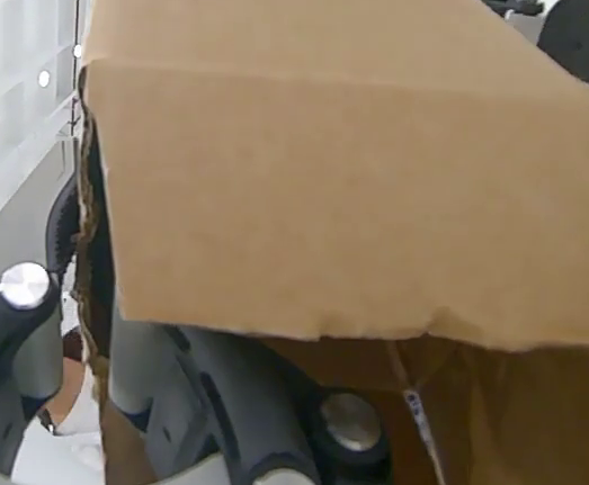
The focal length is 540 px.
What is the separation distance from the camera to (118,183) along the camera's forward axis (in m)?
0.069

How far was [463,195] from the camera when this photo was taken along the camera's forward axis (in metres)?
0.080

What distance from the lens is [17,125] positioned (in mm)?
5552

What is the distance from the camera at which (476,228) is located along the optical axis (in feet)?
0.259

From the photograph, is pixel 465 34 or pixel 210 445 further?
pixel 465 34

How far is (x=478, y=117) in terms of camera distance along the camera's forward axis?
0.085m

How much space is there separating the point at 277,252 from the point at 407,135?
0.026 meters

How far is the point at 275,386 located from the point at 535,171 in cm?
4.6

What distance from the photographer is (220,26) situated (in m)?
0.087

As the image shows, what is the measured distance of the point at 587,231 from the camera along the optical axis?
8.3cm

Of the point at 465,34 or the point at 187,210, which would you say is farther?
the point at 465,34

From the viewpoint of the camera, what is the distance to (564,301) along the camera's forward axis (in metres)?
0.079

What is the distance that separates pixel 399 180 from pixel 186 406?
4.3 cm

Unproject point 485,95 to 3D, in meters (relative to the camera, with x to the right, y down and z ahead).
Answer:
(0.028, -0.022, 0.087)

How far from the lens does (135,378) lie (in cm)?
8.8

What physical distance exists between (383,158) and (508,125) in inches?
0.77

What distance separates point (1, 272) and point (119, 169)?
0.033 metres

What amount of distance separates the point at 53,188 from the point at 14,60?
6.251 m

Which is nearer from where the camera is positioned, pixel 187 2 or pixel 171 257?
pixel 171 257

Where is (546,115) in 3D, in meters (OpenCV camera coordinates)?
(0.035, -0.018, 0.087)

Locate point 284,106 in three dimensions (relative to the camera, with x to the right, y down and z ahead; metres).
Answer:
(-0.001, -0.019, 0.079)
